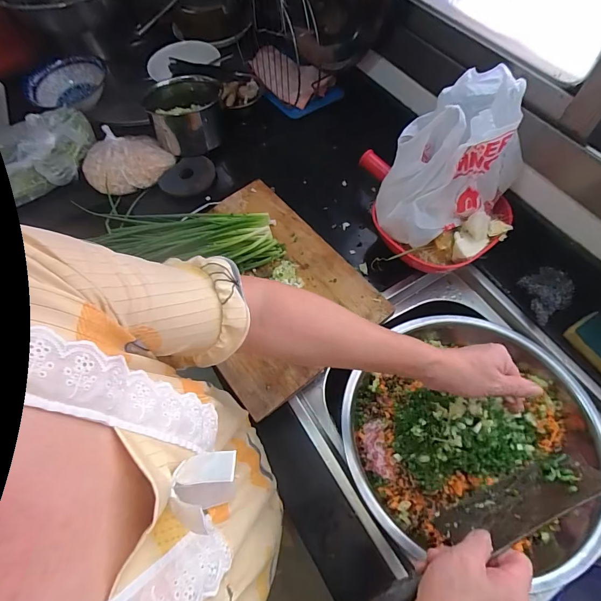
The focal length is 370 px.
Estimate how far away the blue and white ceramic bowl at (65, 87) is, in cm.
90.0
